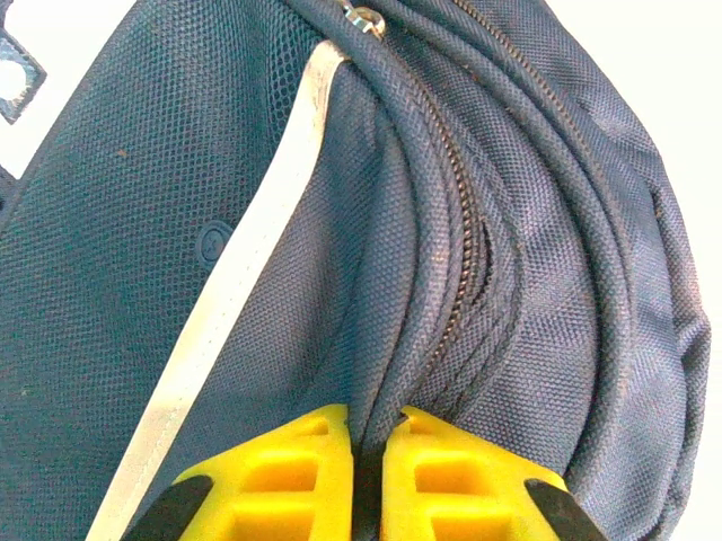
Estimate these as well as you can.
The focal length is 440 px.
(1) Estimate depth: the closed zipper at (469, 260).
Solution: 85 millimetres
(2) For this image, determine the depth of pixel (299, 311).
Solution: 108 millimetres
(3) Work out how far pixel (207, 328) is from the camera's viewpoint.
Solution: 111 millimetres
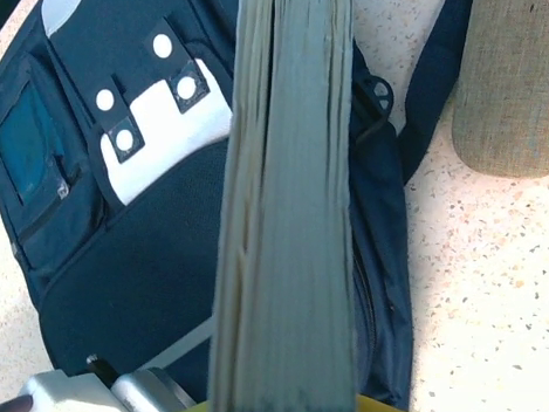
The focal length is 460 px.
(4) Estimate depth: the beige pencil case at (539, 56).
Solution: 214 millimetres
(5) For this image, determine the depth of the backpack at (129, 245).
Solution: 315 millimetres
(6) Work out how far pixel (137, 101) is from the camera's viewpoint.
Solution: 314 millimetres
